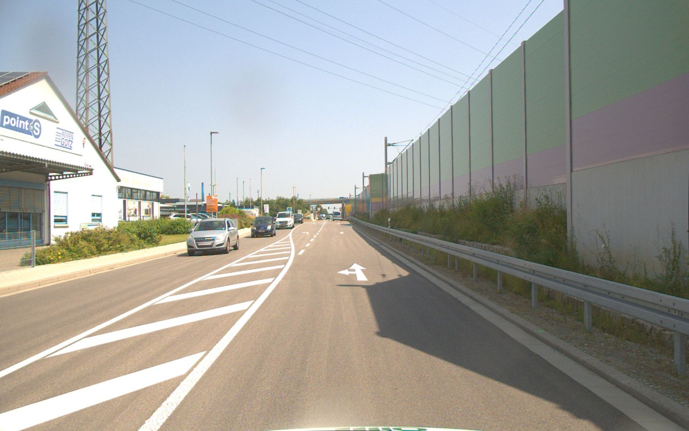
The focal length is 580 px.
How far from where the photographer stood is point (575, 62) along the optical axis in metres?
11.8

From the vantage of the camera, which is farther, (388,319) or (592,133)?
(592,133)

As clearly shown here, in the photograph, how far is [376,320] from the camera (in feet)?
27.8

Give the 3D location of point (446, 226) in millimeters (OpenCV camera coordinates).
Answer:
(3646, 501, 21887)

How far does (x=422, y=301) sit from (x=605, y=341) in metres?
4.09

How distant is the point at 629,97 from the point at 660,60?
916mm

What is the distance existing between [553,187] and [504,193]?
3451 millimetres

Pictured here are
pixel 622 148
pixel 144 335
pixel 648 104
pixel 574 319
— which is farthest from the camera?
pixel 622 148

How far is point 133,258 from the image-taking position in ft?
71.8

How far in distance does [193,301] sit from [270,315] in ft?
7.62

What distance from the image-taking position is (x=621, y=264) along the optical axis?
32.8 ft

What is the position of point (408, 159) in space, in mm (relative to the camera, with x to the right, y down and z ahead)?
(4893, -4223, 48778)

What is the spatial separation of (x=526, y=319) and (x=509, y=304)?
1.28 metres

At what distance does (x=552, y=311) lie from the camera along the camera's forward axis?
8.99 meters

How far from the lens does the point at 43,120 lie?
3066 centimetres

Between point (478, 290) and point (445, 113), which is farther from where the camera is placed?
point (445, 113)

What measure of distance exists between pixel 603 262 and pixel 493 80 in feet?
43.4

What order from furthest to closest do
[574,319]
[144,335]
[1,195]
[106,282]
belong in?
[1,195] → [106,282] → [574,319] → [144,335]

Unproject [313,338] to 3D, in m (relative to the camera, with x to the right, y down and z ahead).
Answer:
(-0.46, 1.50, 7.19)

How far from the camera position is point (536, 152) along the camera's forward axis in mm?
18051

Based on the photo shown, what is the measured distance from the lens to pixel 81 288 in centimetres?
1348

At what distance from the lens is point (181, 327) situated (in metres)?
7.97

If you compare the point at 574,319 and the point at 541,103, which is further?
the point at 541,103
